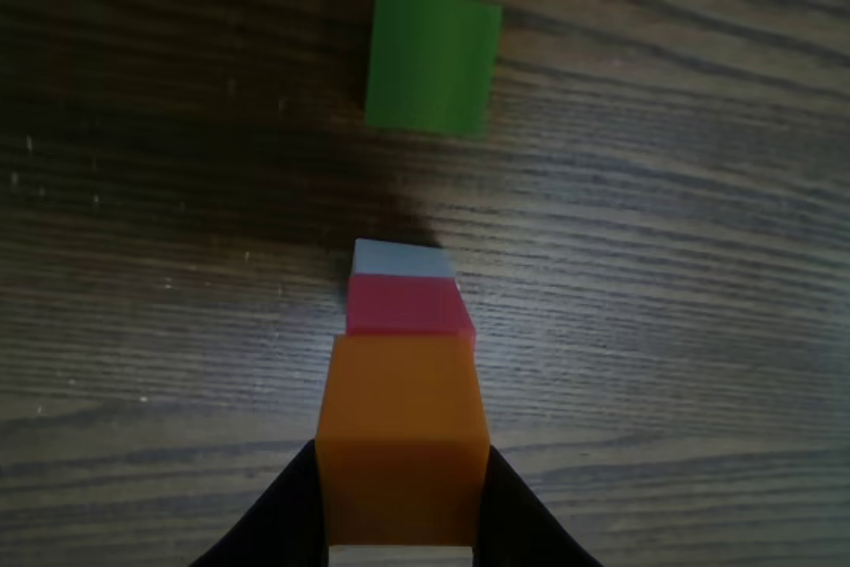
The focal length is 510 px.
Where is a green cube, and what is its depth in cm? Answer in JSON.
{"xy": [433, 63], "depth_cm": 10.5}
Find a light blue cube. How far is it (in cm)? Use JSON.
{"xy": [403, 257], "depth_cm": 14.1}
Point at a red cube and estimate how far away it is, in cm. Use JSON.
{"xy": [408, 307], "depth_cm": 11.2}
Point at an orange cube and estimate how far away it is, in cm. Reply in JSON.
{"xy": [403, 426], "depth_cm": 8.1}
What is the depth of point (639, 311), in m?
0.163
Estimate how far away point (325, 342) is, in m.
0.161
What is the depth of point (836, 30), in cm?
13.4
